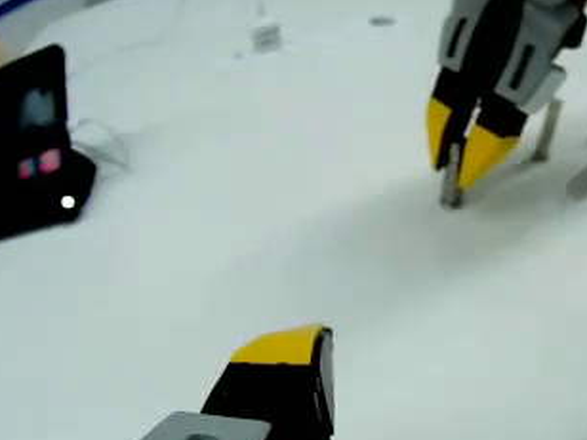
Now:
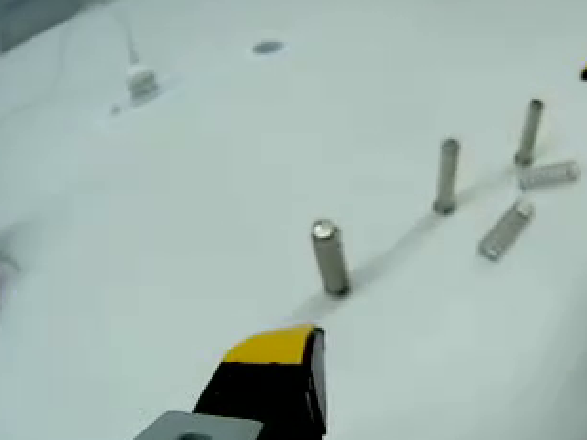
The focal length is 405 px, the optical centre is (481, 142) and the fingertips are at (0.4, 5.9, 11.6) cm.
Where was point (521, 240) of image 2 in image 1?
out of view
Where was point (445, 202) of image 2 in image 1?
[542, 152]
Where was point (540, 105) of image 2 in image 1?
out of view
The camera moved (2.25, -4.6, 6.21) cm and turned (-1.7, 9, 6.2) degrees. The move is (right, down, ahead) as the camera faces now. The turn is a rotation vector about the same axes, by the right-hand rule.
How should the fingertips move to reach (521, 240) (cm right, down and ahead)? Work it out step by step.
Match in image 1: out of view, so can't triangulate
Depth ≈ 26.9 cm
Right of the camera ≈ 2.7 cm
Down from the camera ≈ 6.7 cm
Offset = (right, down, depth) - fingertips = (2.7, 6.7, 26.9) - (0.4, 5.9, 11.6) = (2.3, 0.8, 15.3) cm
Between the fingers? no
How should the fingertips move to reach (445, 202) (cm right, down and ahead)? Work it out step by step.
Match in image 1: (542, 152)
Lens distortion: small
Corrected for the turn = (542, 152) rotated by (1.7, -9, -6.2) degrees = (478, 137)
Parallax in y = 137 - 202 = -65 px
Pixels from centre = 137 - 142 = -5 px
Depth = (focal length * move down - pixels from centre * move ahead) / parallax = (405 * (-4.6) - (-5) * 6.21) / (-65) = (-1863 - (-31.05)) / (-65) = -1831.95 / (-65) = 28.2 cm
Right of the camera = (x - centre x) * depth / focal length = (445 - 481) * 28.2 / 405 = -2.5 cm
Down from the camera = (y - centre y) * depth / focal length = (202 - 142) * 28.2 / 405 = 4.2 cm
Offset = (right, down, depth) - fingertips = (-2.5, 4.2, 28.2) - (0.4, 5.9, 11.6) = (-2.9, -1.7, 16.6) cm
Between the fingers? no
